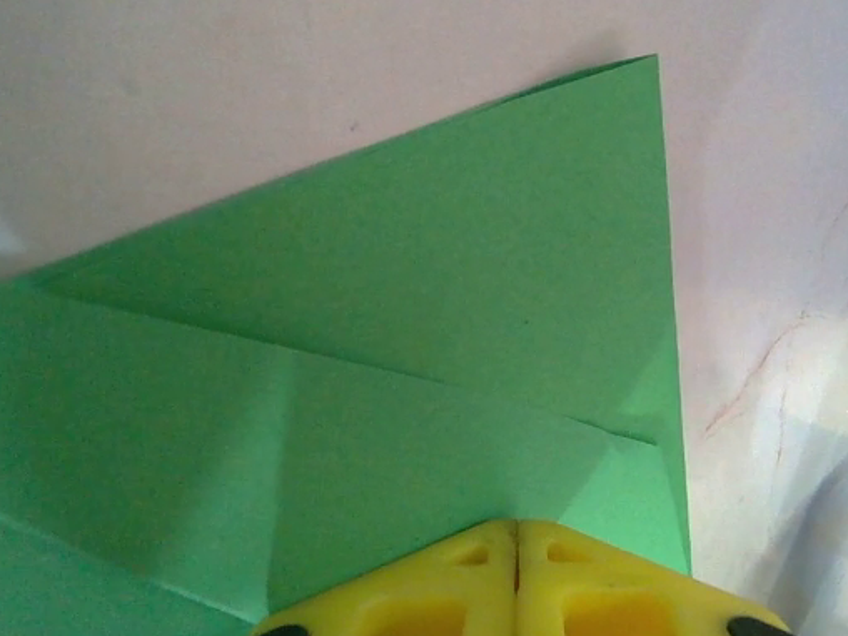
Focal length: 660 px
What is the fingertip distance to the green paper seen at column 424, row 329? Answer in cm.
The distance from the fingertips to the green paper seen at column 424, row 329 is 4.0 centimeters.
